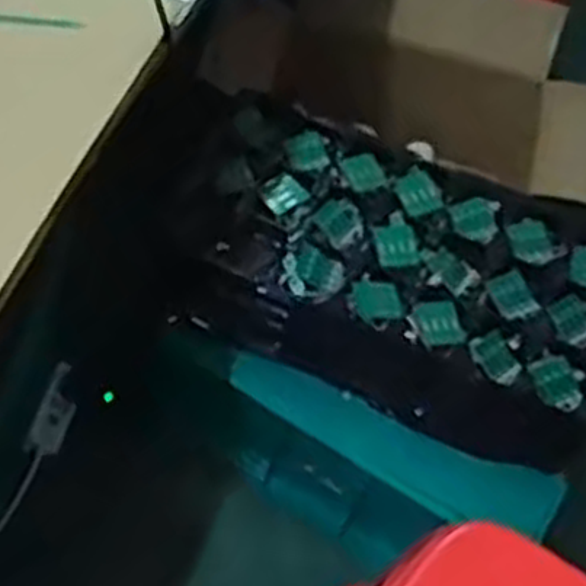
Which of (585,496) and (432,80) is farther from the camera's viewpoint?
(432,80)

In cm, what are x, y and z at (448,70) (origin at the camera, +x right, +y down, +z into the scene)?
(23.7, -34.4, 165.9)

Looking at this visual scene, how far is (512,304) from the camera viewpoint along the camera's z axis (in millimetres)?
1270

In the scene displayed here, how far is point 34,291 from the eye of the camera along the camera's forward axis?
1.43m

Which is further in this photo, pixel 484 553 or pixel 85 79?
pixel 484 553

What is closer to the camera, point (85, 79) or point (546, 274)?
point (85, 79)

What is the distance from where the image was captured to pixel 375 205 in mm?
1312

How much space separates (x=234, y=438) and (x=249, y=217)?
359 millimetres

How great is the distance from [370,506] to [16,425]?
1.572 feet

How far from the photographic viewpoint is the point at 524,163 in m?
1.70

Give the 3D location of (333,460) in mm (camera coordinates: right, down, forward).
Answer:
(48, 206, 1324)

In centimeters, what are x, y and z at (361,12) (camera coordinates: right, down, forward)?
(10.2, -43.0, 162.4)

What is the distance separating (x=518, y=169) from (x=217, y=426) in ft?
2.12

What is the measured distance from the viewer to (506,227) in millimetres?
1322

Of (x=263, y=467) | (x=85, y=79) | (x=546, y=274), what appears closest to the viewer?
(x=85, y=79)

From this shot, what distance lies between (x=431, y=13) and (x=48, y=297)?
0.72m

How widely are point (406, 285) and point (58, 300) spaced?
489mm

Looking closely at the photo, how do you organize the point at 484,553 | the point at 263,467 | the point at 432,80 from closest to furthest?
the point at 484,553 → the point at 263,467 → the point at 432,80

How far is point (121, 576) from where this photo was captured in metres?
1.42

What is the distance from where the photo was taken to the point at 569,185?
1529 mm

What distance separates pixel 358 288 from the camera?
48.70 inches

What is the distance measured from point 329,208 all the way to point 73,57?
0.47 metres

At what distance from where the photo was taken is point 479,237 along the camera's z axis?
1310mm
